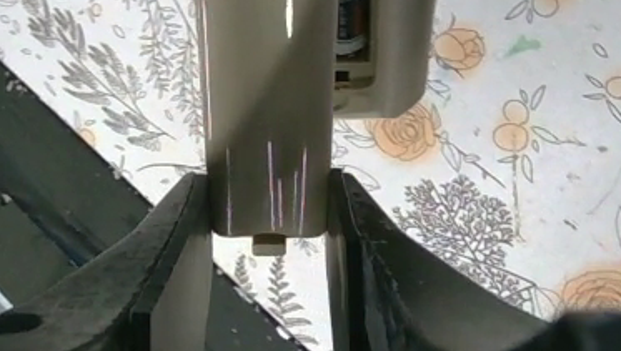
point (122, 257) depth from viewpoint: 98mm
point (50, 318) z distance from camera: 76mm
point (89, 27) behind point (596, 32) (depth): 89mm
